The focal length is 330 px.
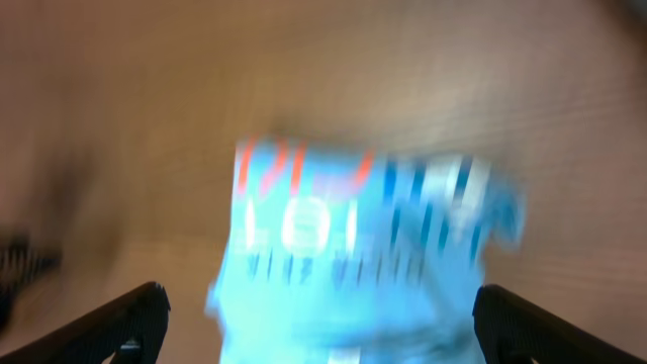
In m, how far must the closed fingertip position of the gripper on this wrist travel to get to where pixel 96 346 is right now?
0.054

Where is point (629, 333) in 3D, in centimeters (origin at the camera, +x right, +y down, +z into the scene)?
(22.0, 10.8, 23.2)

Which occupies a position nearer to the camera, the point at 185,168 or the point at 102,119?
the point at 185,168

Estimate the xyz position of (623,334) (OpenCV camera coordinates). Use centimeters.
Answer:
(21.7, 11.0, 23.3)

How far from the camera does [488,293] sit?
0.088 m

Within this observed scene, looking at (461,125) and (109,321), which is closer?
(109,321)

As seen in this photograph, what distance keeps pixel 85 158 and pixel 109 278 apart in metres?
0.148

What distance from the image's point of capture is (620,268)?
23.3cm

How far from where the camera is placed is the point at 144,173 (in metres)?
0.367

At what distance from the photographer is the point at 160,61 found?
1.173 ft

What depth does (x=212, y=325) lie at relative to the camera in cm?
34.2

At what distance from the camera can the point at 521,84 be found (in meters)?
0.250

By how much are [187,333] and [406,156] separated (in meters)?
0.295

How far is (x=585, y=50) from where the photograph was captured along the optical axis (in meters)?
0.237

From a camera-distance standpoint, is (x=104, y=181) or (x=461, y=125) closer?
(x=461, y=125)

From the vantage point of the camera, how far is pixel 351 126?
0.959 feet

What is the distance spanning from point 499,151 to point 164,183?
0.329m

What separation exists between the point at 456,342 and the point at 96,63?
1.564 feet

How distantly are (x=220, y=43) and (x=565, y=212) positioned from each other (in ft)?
1.118

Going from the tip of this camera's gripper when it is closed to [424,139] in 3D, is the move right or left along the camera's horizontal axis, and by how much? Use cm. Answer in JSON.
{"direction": "right", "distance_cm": 8.6}

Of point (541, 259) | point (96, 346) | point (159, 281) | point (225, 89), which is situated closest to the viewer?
point (96, 346)

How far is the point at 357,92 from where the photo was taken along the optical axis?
0.952ft

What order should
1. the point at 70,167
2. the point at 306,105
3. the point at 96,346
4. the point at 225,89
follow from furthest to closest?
the point at 70,167
the point at 225,89
the point at 306,105
the point at 96,346

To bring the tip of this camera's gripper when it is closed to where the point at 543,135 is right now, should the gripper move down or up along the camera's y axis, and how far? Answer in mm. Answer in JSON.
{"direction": "up", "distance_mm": 69}

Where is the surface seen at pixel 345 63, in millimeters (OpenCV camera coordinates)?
(22, -105, 293)

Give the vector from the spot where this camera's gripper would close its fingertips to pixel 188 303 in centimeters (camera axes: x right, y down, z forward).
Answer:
(-14.2, 9.8, 25.7)

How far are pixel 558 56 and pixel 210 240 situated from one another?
1.130 feet
